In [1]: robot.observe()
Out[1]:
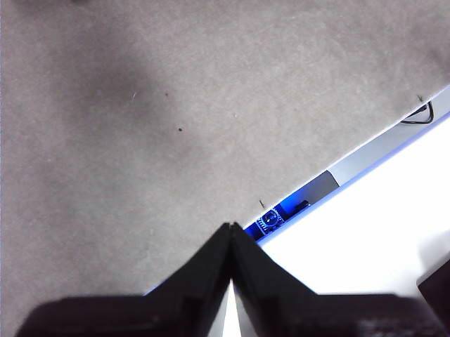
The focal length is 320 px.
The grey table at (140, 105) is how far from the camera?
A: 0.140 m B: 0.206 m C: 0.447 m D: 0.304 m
D: 0.304 m
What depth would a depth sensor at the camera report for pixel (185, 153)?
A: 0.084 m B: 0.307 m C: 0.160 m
B: 0.307 m
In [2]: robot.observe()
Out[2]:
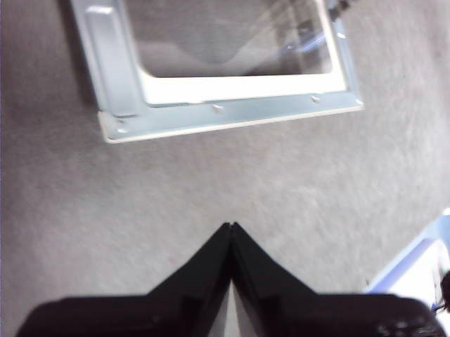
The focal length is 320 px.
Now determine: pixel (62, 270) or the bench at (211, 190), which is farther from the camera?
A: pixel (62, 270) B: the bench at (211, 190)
B: the bench at (211, 190)
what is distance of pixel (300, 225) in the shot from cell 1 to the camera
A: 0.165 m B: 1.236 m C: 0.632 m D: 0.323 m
D: 0.323 m
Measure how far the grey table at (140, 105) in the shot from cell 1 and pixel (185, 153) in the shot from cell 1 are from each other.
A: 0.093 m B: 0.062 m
B: 0.062 m
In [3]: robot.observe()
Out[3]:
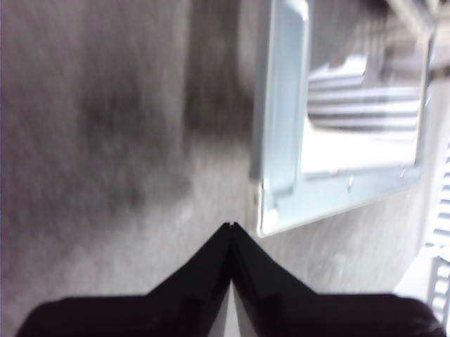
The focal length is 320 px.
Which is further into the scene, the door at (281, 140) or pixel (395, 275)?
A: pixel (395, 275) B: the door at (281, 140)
A: pixel (395, 275)
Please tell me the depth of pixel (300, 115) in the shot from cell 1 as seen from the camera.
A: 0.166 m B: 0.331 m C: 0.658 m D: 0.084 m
B: 0.331 m
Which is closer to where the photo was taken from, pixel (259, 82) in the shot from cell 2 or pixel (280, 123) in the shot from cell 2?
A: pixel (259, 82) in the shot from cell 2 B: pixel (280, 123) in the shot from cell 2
A: pixel (259, 82) in the shot from cell 2
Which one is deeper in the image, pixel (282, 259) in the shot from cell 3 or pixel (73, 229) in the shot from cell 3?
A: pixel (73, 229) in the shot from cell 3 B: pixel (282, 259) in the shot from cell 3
B: pixel (282, 259) in the shot from cell 3
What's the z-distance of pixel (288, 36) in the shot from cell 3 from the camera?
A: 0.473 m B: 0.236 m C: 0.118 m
C: 0.118 m
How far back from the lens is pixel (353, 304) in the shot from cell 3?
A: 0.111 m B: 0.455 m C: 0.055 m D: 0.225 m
C: 0.055 m
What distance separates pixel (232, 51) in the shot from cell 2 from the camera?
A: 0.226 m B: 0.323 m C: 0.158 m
B: 0.323 m
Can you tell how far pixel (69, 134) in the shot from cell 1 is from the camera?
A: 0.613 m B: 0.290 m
B: 0.290 m
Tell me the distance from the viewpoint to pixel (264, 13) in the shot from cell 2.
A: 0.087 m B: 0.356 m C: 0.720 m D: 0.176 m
B: 0.356 m
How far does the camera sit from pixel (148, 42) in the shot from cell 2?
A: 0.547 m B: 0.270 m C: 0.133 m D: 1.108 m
B: 0.270 m
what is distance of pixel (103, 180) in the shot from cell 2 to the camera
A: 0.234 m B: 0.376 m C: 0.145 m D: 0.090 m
A: 0.234 m
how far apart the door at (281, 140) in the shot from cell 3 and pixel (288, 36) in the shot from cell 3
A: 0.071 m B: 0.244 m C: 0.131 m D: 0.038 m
D: 0.038 m
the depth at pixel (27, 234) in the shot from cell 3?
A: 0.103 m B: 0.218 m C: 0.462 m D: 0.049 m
A: 0.103 m
